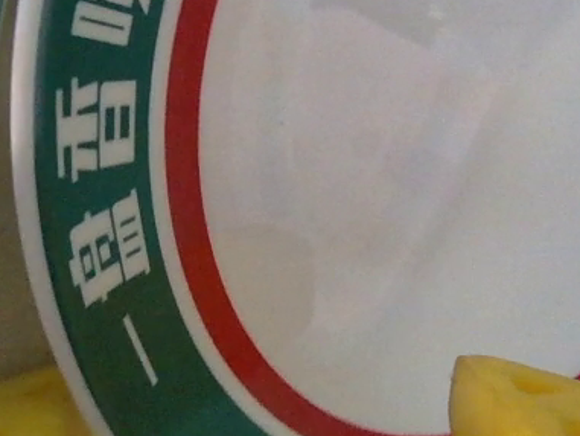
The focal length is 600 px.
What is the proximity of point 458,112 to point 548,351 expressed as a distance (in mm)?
68

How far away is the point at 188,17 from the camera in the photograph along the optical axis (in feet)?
0.253

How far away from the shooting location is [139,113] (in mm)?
75

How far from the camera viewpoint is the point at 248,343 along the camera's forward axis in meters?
0.102

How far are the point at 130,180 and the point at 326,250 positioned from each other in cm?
4.1

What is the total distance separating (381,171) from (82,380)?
0.194ft

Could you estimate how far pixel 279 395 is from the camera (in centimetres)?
10.7

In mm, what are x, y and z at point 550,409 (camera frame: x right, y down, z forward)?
(31, 23, 74)

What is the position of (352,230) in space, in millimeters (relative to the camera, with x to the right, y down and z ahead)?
(11, 2, 107)

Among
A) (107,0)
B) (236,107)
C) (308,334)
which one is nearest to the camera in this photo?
(107,0)

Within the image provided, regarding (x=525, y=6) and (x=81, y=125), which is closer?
(x=81, y=125)

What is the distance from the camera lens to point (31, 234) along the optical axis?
6.5 centimetres

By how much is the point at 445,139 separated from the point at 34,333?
7.6 cm

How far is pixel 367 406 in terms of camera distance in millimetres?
122

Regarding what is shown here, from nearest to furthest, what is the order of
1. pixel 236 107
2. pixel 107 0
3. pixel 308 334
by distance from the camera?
pixel 107 0, pixel 236 107, pixel 308 334

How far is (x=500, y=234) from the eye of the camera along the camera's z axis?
0.411ft

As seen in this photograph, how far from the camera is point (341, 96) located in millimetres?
97

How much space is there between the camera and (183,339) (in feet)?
0.293

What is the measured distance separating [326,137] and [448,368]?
0.203 ft

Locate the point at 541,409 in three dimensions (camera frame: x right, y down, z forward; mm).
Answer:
(30, 23, 74)

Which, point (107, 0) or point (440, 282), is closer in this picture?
point (107, 0)

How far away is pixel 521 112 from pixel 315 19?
5.0 cm

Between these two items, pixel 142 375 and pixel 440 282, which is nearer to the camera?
pixel 142 375
